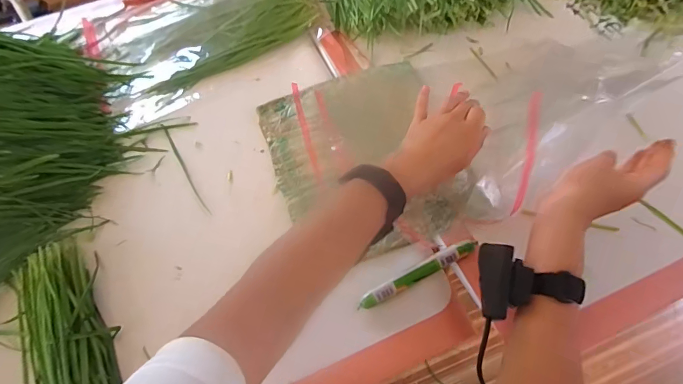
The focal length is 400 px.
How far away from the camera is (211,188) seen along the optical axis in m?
0.527

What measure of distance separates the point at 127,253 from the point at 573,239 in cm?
49.6

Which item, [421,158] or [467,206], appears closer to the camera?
[421,158]

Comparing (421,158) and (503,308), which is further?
(421,158)

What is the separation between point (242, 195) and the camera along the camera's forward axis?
1.708 feet

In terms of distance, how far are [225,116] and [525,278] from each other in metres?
0.448

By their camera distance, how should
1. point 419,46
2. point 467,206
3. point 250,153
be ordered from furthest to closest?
point 419,46 > point 250,153 > point 467,206

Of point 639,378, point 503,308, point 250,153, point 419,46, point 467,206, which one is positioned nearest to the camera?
point 503,308

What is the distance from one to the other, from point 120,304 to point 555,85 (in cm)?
63.3

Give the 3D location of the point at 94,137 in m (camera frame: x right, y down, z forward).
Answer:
(-0.346, -0.077, 0.558)

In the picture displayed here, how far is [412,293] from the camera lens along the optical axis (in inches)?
17.33

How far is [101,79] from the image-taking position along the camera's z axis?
61.9 centimetres

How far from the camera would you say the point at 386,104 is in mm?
569

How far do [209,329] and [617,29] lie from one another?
75.1 cm

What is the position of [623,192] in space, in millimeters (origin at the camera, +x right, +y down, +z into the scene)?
(275, 0, 388)

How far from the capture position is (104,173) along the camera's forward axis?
525 millimetres

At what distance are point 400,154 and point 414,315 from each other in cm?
17.6

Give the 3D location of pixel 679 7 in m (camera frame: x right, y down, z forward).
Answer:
(0.559, -0.305, 0.658)

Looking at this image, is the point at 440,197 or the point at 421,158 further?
the point at 440,197

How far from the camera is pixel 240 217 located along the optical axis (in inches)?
19.81

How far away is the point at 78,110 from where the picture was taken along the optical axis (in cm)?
56.5

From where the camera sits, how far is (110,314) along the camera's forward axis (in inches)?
17.39

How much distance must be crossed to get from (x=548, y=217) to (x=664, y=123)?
1.304 feet
